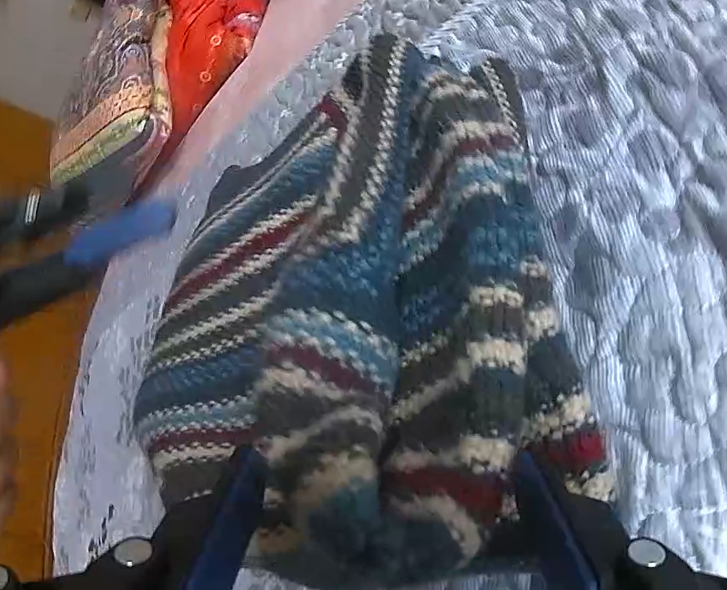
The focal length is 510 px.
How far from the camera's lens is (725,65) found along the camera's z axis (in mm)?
146

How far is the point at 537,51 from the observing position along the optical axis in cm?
23.3

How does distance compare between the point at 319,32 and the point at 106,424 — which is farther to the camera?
the point at 106,424

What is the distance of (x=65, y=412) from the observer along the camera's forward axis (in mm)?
1869

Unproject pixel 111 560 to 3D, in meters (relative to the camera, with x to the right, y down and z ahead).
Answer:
(-0.044, 0.044, 0.071)

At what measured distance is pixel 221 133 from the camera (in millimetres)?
684

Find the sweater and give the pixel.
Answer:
(370, 298)

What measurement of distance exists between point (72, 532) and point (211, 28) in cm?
91.1

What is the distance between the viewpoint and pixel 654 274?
5.91 inches

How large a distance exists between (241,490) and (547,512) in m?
0.063

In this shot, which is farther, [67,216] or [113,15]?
[113,15]

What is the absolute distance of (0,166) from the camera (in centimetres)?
193.8

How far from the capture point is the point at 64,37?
5.826 feet

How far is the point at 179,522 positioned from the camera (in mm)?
86

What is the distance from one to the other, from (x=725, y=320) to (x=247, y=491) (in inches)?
5.53

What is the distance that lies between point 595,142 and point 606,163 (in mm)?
14

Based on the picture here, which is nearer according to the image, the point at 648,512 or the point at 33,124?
the point at 648,512

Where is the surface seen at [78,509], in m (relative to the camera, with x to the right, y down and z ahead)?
(-0.469, 0.338, 0.683)
